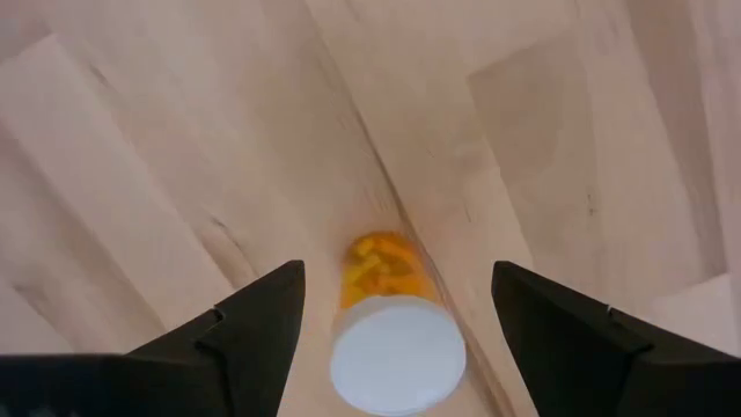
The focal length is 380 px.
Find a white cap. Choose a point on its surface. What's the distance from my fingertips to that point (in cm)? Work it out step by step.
Where the fingertips would meet: pixel (404, 273), depth ≈ 10.9 cm
White cap: pixel (397, 365), depth ≈ 11.8 cm
Forward = object depth − fingertip depth = 11.8 − 10.9 = 0.9 cm
Right of the fingertips ≈ -0.1 cm
Down from the fingertips ≈ 3.1 cm
Distance = √(forward² + right² + down²) = √(0.9² + (-0.1)² + 3.1²) = 3.2 cm
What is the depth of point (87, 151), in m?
0.161
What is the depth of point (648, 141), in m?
0.169
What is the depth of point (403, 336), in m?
0.116
